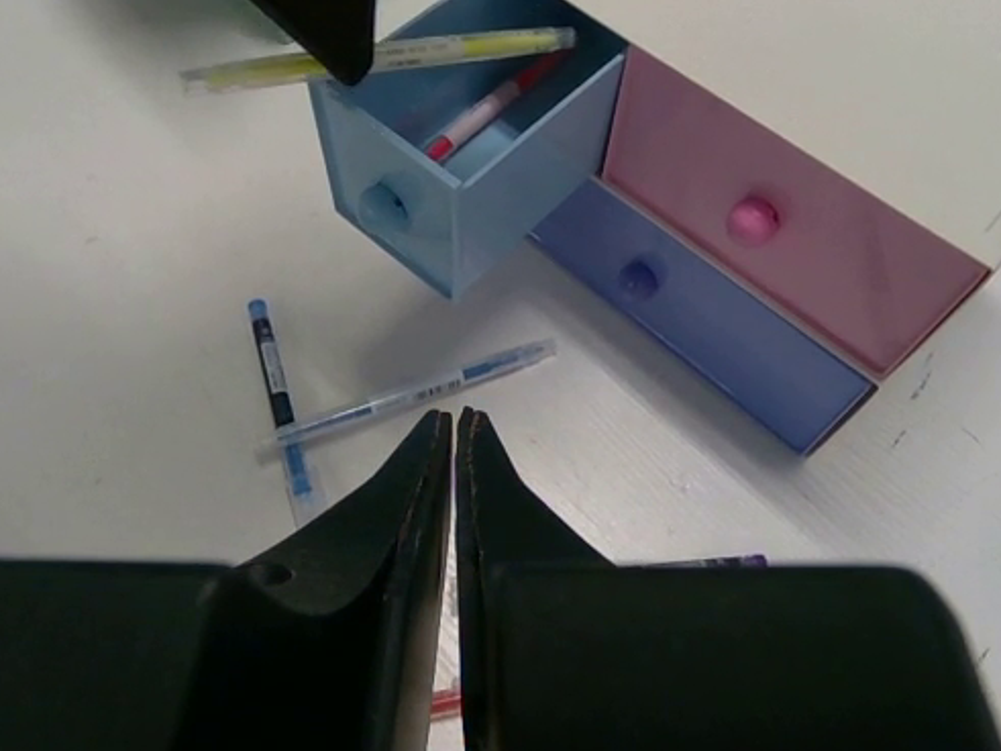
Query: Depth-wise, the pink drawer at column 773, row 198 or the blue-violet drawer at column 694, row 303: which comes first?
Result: pink drawer
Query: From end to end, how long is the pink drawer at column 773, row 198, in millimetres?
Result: 149
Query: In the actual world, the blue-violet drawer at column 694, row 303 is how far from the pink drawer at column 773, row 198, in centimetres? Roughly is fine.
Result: 8
